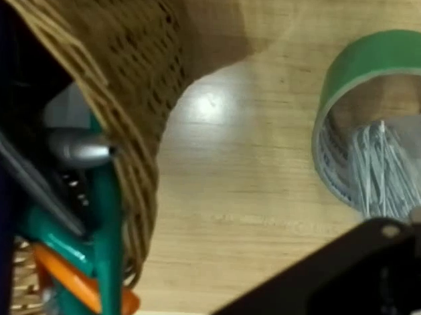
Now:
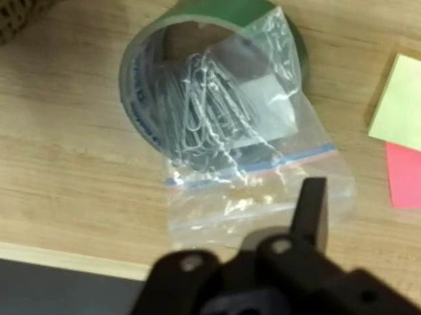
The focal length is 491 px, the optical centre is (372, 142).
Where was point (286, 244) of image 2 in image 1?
on the gripper
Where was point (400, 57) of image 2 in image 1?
out of view
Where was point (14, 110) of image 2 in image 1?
hidden
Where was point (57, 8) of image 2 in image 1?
[194, 86]
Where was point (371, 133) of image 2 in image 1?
out of view
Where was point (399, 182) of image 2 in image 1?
out of view
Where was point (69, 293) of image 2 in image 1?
out of view
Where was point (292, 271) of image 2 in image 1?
on the gripper
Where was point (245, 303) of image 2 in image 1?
on the gripper
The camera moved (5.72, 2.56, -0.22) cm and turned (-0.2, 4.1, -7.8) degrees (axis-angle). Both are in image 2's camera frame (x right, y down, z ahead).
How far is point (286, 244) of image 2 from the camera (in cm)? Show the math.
In image 1: it moves with the camera, so can't triangulate
Depth ≈ 11.4 cm
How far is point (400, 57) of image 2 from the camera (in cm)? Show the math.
In image 1: out of view, so can't triangulate
Depth ≈ 25.8 cm
